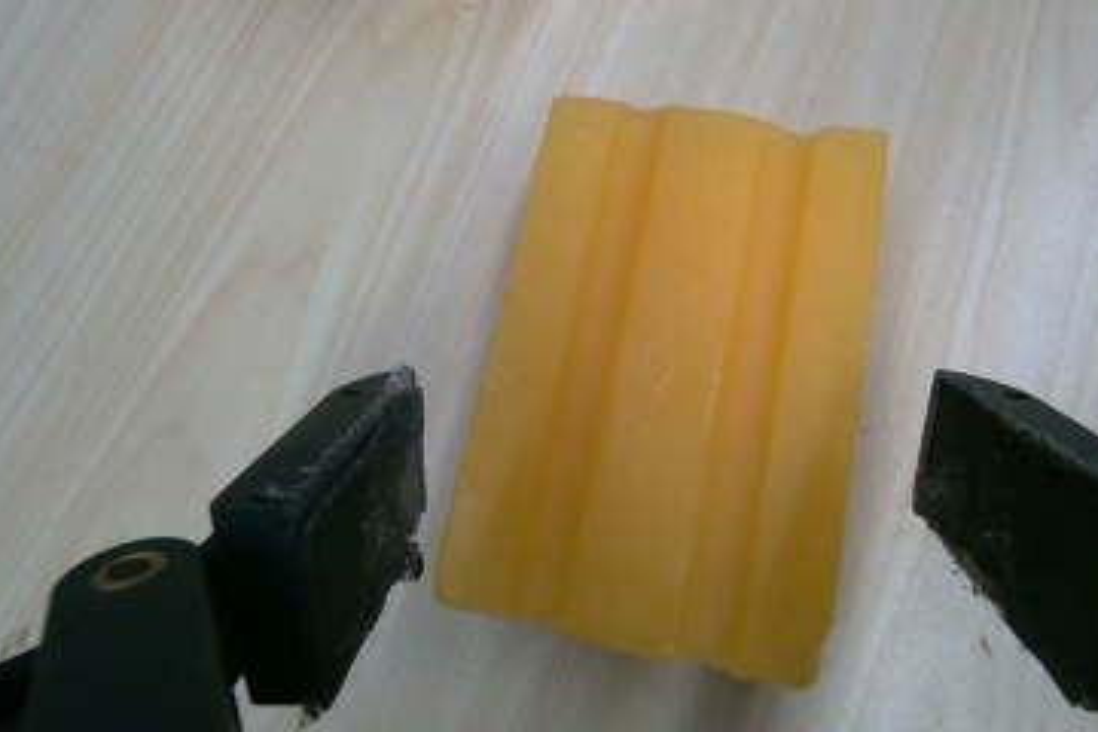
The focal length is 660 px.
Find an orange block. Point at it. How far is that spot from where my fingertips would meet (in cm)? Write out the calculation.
Where the fingertips would meet: pixel (669, 410), depth ≈ 11.4 cm
Orange block: pixel (669, 382), depth ≈ 12.2 cm
Ahead = object depth - fingertip depth = 12.2 - 11.4 = 0.8 cm
Right of the fingertips ≈ 0.1 cm
Down from the fingertips ≈ -0.4 cm
Distance = √(ahead² + right² + down²) = √(0.8² + 0.1² + (-0.4)²) = 0.9 cm
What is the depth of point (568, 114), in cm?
13.8
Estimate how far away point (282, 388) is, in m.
0.164
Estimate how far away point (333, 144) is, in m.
0.180
